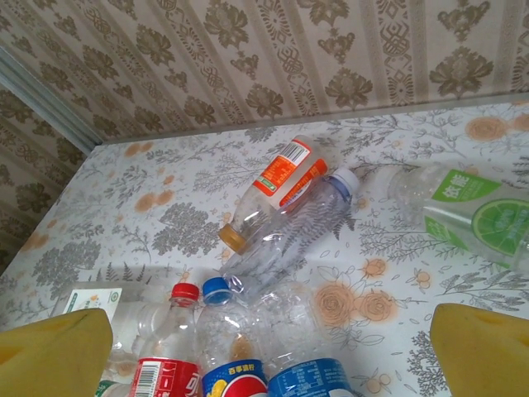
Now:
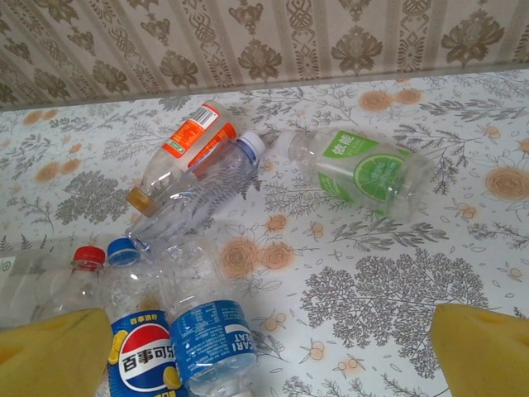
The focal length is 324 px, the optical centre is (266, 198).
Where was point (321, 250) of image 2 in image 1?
[429, 303]
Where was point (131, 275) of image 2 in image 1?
[226, 316]
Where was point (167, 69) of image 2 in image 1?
[253, 101]
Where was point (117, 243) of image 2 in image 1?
[212, 282]
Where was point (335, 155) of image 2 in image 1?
[447, 198]
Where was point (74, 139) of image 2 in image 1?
[168, 170]
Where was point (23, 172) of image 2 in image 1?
[125, 201]
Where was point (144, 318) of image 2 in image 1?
[241, 369]
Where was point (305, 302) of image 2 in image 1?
[413, 364]
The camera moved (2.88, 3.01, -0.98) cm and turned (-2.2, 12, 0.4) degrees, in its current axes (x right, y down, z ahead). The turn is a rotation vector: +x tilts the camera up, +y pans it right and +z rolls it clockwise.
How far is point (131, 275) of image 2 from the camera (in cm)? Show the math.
Same point in image 1: (226, 316)
Lens distortion: small
Without the rotation = (226, 316) rotated by (2.2, -12, -0.4) degrees = (156, 308)
Parallax in y = 308 - 275 = 33 px
Pixels from centre = 308 - 198 = 110 px
Depth = (focal length * move down - pixels from centre * move ahead) / parallax = (324 * 3.01 - 110 * (-0.98)) / 33 = (975.24 - (-107.8)) / 33 = 1083.04 / 33 = 32.8 cm
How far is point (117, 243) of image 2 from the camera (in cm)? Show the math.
Same point in image 1: (212, 282)
Lens distortion: small
Without the rotation = (212, 282) rotated by (2.2, -12, -0.4) degrees = (140, 274)
Parallax in y = 274 - 243 = 31 px
Pixels from centre = 274 - 198 = 76 px
Depth = (focal length * move down - pixels from centre * move ahead) / parallax = (324 * 3.01 - 76 * (-0.98)) / 31 = (975.24 - (-74.48)) / 31 = 1049.72 / 31 = 33.9 cm
